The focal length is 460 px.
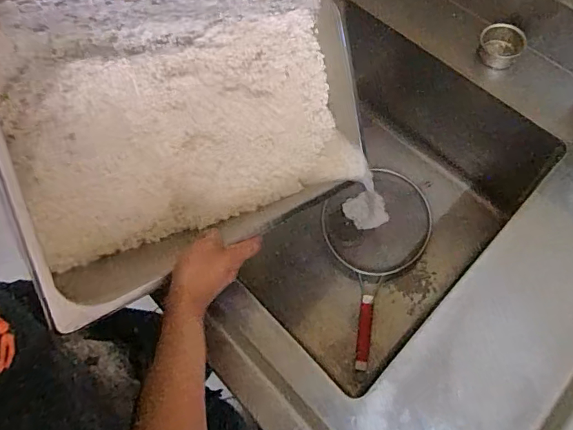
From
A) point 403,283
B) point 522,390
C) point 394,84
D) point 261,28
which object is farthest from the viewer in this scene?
point 394,84

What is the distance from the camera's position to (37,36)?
54.8cm

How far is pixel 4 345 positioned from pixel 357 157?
61.9 cm

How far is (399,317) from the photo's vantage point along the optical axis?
886mm

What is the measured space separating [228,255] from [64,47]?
0.319 m

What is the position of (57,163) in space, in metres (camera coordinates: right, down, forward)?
(-0.254, -0.060, 0.552)

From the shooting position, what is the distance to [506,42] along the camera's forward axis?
2.395ft

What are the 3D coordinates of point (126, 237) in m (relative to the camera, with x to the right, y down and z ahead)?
(-0.196, 0.026, 0.610)

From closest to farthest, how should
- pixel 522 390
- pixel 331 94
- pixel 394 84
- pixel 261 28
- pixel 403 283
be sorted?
1. pixel 522 390
2. pixel 261 28
3. pixel 331 94
4. pixel 403 283
5. pixel 394 84

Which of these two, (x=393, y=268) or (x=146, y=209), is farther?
(x=393, y=268)

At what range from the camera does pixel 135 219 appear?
61.6cm

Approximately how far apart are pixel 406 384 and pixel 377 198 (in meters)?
0.483

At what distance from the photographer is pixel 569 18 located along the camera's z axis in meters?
0.672

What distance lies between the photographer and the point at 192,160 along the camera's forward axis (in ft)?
2.147

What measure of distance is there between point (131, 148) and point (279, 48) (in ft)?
0.943

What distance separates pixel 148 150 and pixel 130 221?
0.093 m

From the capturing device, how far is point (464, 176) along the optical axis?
983 millimetres

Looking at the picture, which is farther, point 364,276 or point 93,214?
point 364,276

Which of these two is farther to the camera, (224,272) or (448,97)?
(448,97)

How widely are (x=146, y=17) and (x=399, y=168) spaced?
610mm

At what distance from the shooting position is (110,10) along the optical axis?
520 mm

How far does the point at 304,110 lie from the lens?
761mm

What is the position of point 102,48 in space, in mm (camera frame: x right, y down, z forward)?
(-233, -216, 606)
